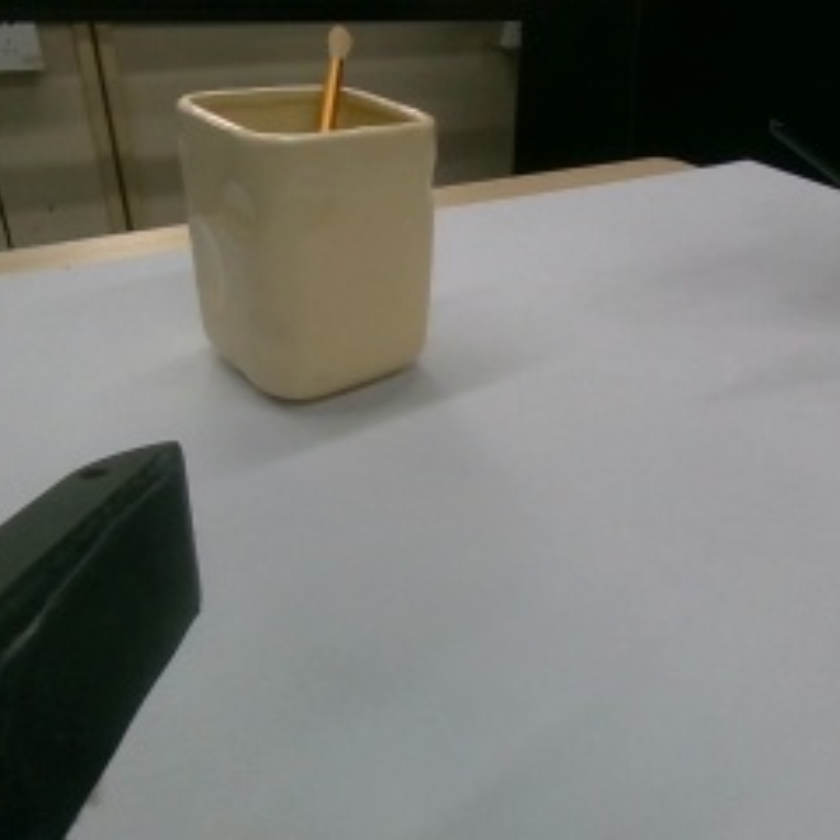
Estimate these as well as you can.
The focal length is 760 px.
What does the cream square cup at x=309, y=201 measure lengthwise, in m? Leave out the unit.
0.138

